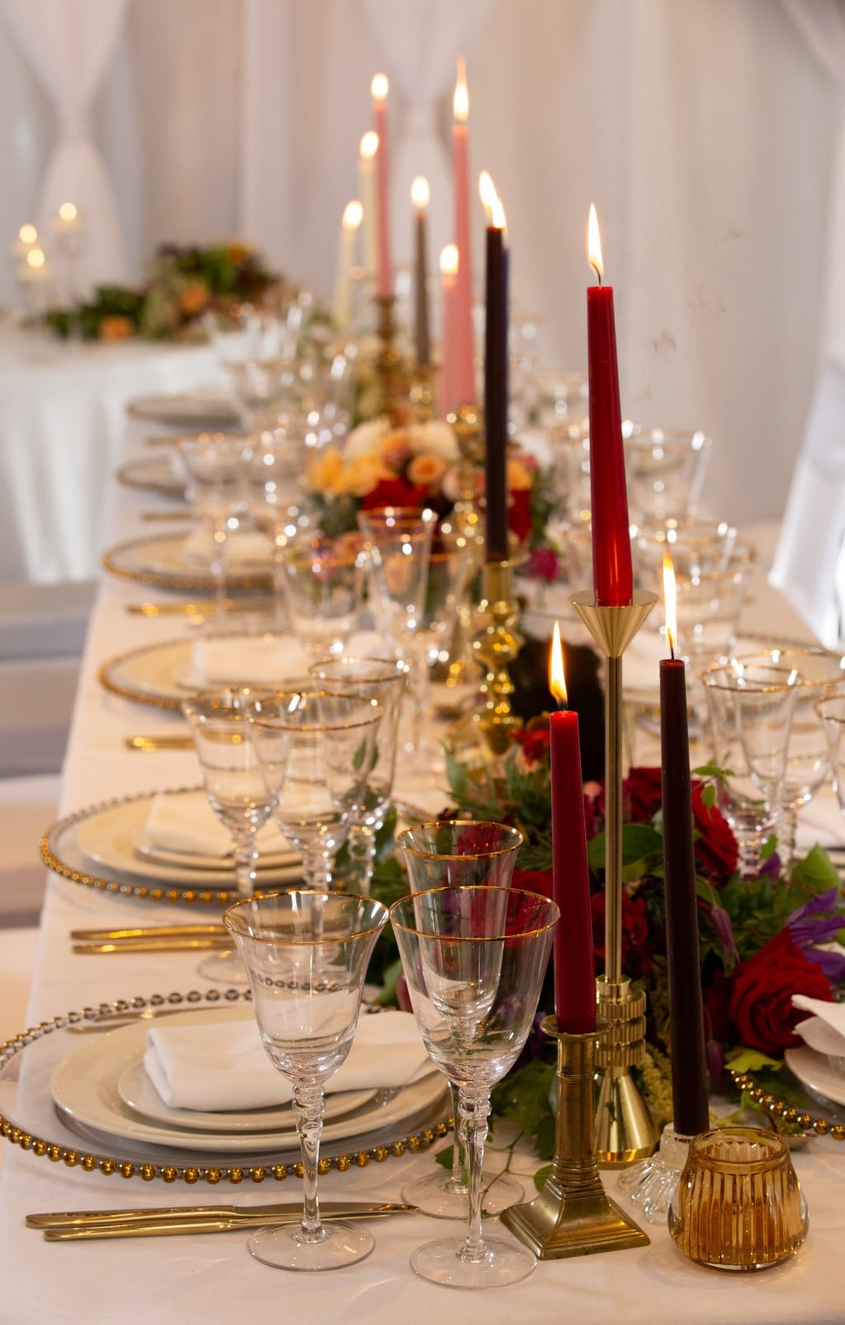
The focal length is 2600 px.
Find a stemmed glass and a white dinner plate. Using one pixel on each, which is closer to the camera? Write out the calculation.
Stemmed glass: at (474, 1036), depth ~ 148.1 cm
White dinner plate: at (122, 1123), depth ~ 166.9 cm
Comparison: 148.1 < 166.9
Closer to the camera: stemmed glass
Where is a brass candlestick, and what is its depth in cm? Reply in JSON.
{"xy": [613, 991], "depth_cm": 158.3}
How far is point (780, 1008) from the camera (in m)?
1.730
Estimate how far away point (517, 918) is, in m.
1.521
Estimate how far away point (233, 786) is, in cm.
198.6
